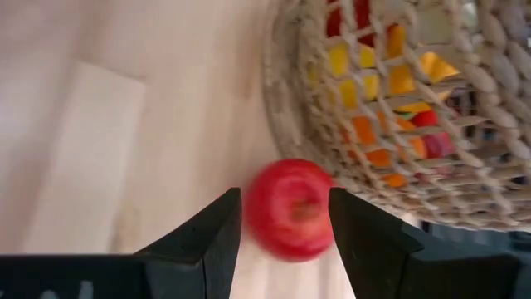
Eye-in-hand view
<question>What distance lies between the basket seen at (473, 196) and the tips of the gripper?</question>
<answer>The fingertips are 154 millimeters from the basket seen at (473, 196).</answer>
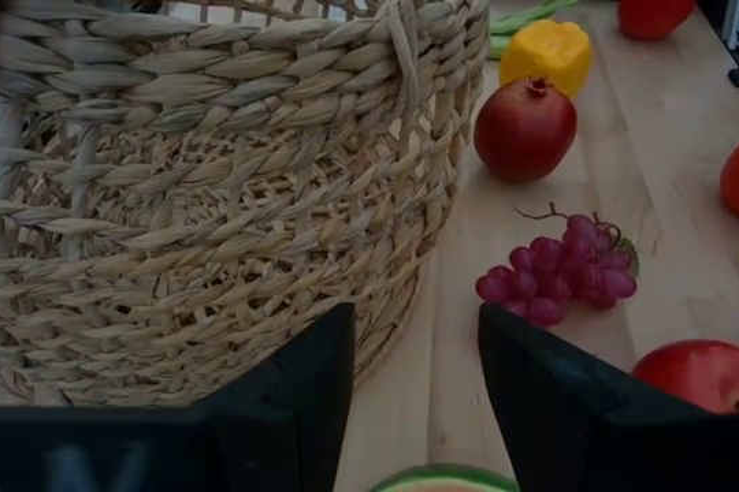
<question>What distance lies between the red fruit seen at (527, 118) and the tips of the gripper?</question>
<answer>The fingertips are 283 millimeters from the red fruit seen at (527, 118).</answer>
